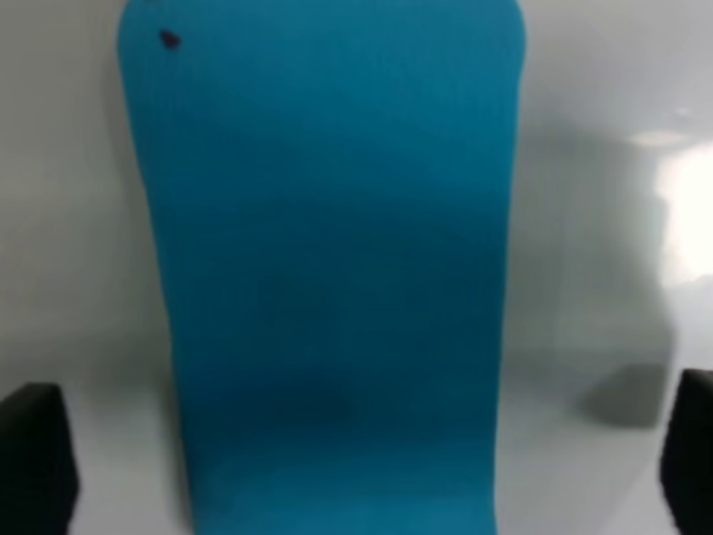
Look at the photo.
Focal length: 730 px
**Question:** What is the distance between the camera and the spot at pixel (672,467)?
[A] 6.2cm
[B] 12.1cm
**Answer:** B

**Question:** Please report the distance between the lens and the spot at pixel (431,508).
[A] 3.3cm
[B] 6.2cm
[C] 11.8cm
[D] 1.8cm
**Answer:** C

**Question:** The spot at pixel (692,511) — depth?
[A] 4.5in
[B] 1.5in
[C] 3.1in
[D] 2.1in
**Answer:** A

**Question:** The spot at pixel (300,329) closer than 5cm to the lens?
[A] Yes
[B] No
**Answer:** B

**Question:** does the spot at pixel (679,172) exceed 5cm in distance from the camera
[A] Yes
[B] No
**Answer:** A

